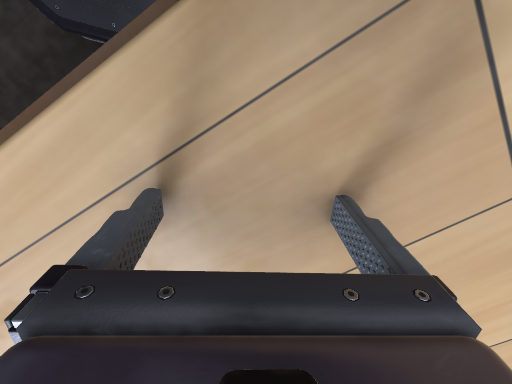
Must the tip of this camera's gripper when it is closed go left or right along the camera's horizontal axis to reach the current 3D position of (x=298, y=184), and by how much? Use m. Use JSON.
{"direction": "right", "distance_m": 0.032}

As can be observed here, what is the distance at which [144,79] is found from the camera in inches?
5.45

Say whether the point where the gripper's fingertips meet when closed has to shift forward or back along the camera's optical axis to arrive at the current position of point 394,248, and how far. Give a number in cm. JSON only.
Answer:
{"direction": "back", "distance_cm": 5.2}

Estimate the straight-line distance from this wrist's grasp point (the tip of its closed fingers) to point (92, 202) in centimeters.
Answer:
10.5

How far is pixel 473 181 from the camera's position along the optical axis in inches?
6.29

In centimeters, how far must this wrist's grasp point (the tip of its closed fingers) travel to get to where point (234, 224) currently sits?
2.0

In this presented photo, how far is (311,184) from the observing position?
0.162 meters

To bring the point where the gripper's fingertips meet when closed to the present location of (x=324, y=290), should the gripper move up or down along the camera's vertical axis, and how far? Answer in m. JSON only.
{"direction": "down", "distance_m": 0.019}

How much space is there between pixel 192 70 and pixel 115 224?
3.50 inches

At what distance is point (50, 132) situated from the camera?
0.492 feet

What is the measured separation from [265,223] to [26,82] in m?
1.069

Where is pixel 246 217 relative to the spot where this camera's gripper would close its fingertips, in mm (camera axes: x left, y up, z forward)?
(2, -9, 8)

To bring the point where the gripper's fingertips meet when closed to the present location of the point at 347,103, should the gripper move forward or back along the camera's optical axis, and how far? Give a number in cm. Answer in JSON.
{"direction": "back", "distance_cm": 2.1}

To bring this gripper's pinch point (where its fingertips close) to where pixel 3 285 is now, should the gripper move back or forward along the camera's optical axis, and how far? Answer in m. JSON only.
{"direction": "forward", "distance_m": 0.033}

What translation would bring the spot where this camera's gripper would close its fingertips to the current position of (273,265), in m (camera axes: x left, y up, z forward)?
(-0.017, -0.046, 0.023)

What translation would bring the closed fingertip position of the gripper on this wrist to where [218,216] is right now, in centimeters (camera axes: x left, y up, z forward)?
(2.1, -0.8, 0.8)

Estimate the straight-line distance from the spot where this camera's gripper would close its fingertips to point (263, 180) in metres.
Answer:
0.019

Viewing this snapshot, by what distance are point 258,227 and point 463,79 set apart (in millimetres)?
146

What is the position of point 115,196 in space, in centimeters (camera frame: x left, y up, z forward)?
(9.3, -0.3, 16.6)

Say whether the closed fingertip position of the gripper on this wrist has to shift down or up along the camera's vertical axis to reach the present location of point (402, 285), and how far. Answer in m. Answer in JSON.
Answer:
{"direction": "down", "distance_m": 0.019}
